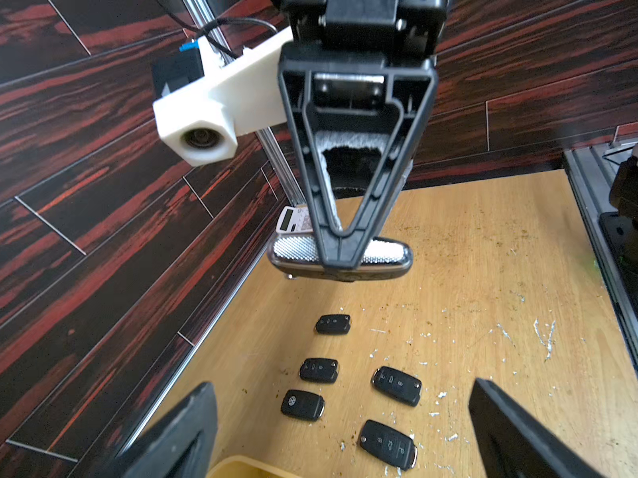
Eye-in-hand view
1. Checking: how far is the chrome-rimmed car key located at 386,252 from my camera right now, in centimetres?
Estimated at 10.9 centimetres.
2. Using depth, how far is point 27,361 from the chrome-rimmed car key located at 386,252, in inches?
Best guess: 22.8 inches.
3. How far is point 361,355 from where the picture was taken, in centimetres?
Point 361,355 sits about 42.6 centimetres away.
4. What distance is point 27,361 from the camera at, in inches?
Around 16.8 inches.
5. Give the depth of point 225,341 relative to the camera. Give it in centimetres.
Around 57.2 centimetres.
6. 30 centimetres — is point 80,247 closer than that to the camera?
No
